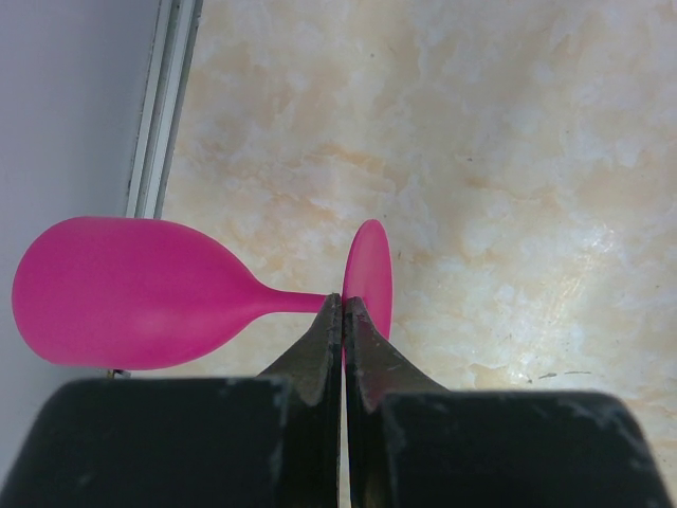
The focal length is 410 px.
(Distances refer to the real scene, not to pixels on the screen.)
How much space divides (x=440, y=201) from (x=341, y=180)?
0.263 ft

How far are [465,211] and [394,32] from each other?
14.0 centimetres

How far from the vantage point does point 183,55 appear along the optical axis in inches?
13.11

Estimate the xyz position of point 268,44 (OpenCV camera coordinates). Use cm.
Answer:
(-5.8, -15.9, 31.2)

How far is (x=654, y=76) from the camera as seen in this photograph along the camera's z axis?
0.881 ft

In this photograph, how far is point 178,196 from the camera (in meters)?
0.366

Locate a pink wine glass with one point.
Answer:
[116,291]

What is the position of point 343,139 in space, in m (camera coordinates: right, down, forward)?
(-0.001, -0.090, 0.322)

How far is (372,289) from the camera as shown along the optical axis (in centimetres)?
18.4

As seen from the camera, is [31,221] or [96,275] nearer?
[96,275]

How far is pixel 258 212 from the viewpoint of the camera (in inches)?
13.97

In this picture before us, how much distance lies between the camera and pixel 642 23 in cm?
26.2

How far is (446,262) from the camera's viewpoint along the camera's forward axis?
13.11 inches

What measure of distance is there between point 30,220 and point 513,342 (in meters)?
0.406

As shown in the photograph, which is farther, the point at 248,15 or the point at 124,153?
the point at 124,153

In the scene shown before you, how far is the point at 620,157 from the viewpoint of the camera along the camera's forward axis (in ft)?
0.937

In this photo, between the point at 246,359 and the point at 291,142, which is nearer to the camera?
the point at 291,142

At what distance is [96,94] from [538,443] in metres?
0.403
